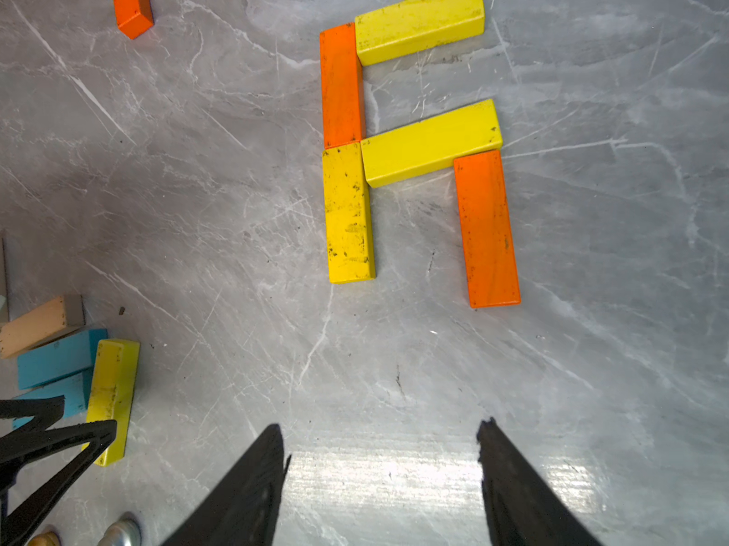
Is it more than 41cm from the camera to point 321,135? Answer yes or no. No
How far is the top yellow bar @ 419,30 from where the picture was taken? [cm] I'd estimate 20.8cm.
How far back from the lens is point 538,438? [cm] Close to 17.6cm.
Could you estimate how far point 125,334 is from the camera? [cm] It's roughly 28.4cm from the lens.
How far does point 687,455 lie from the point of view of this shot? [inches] Its depth is about 6.1in.
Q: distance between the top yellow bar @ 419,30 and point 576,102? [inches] ~4.5in
